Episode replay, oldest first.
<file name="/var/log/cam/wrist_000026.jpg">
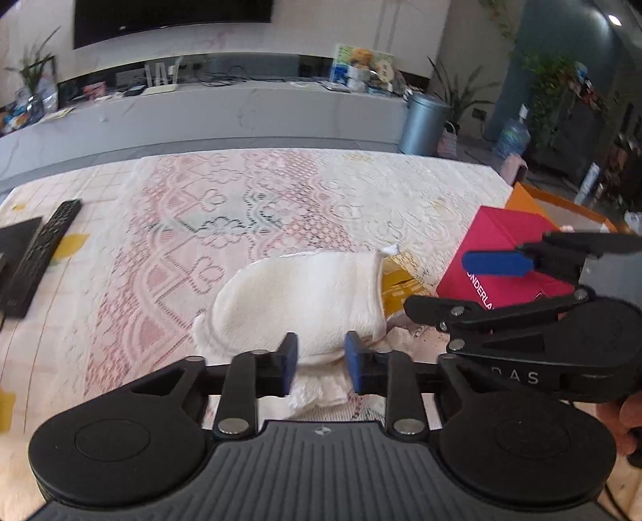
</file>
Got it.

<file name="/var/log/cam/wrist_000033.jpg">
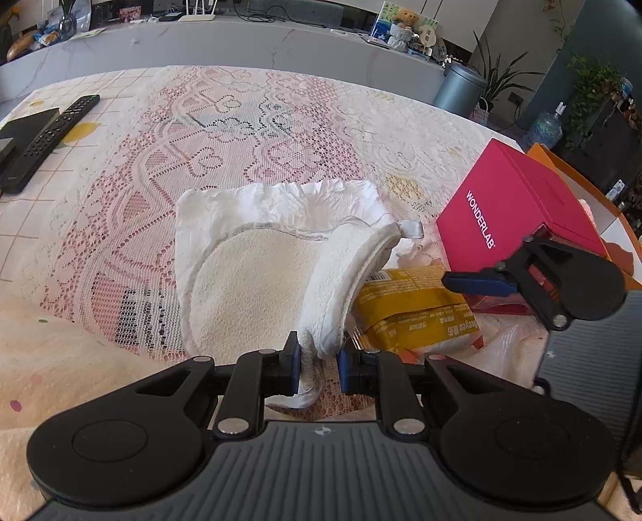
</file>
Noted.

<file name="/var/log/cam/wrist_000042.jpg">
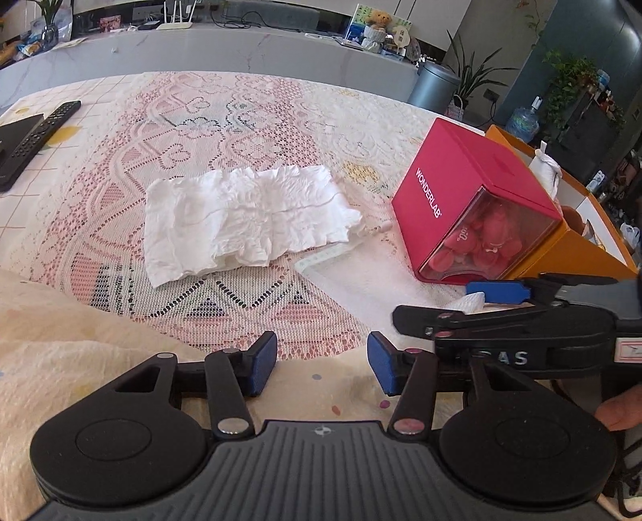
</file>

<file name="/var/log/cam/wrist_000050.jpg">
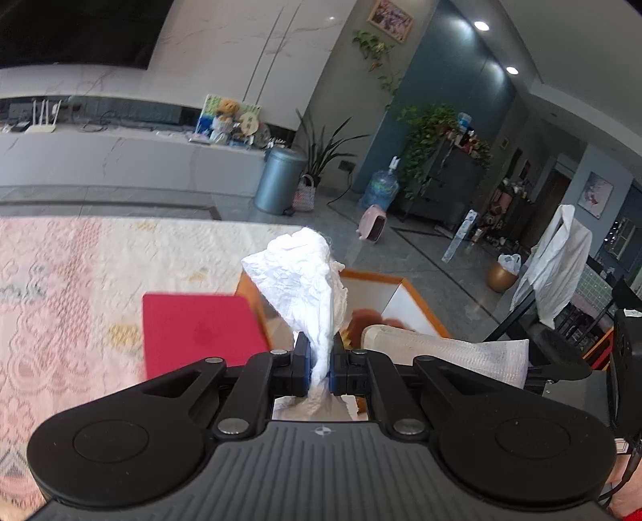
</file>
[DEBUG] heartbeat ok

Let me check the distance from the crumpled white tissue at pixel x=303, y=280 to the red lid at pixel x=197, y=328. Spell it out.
sixteen centimetres

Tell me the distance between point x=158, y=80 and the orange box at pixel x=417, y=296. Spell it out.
one hundred eighty-four centimetres

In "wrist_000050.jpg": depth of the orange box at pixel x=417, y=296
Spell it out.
fifty-one centimetres

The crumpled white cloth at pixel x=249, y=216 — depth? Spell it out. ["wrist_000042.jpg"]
twenty-five centimetres

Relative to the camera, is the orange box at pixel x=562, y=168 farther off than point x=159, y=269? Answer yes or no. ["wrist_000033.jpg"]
yes

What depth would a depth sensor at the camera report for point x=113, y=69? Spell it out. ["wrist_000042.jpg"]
one hundred nine centimetres

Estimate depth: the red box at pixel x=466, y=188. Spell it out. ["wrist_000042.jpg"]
twenty-one centimetres

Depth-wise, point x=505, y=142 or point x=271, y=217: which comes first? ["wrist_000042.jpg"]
point x=271, y=217

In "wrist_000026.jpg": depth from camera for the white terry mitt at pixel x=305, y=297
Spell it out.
twenty-five centimetres

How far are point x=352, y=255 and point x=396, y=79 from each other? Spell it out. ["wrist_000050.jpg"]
one hundred sixty-five centimetres

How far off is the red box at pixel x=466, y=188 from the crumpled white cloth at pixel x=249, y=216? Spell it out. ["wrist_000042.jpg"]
eighteen centimetres

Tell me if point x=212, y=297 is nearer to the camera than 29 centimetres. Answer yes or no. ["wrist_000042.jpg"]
yes

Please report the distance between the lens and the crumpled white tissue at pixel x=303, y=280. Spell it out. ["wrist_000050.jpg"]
fourteen centimetres

